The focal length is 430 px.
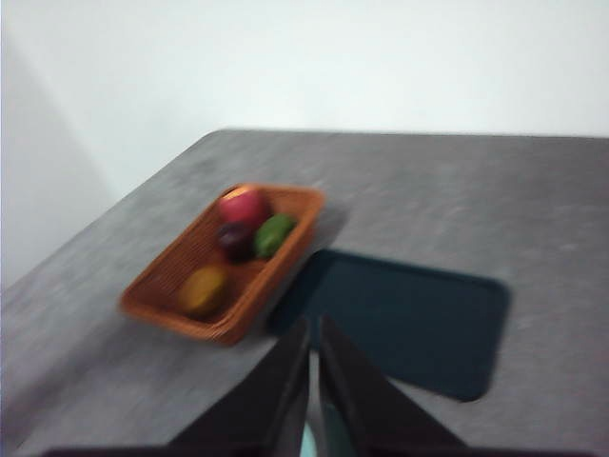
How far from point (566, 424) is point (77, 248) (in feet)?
2.636

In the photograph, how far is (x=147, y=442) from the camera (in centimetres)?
46.6

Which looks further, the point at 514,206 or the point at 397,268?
the point at 514,206

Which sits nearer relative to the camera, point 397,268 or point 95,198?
point 397,268

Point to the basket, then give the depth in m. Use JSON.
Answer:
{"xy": [163, 303], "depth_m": 0.606}

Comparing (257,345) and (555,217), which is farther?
(555,217)

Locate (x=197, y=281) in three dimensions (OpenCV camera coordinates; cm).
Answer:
(-14.9, 7.0, 55.9)

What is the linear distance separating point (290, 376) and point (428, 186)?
0.653 metres

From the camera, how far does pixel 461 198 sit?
657 millimetres

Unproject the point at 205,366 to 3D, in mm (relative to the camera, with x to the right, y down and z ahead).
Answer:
(-131, 170, 527)

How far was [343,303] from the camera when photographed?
1.795ft

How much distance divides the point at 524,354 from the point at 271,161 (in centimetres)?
61.0

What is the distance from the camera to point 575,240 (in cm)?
54.2

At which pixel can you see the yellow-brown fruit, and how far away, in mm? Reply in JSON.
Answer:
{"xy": [202, 288], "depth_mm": 548}

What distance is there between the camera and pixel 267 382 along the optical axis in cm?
8.5

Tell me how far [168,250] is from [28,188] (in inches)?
37.62

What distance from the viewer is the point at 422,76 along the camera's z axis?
2.516ft

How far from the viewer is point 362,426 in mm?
71

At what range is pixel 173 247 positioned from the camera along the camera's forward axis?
0.630 meters

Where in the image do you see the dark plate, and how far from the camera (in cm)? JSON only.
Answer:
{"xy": [409, 325], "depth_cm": 49.7}
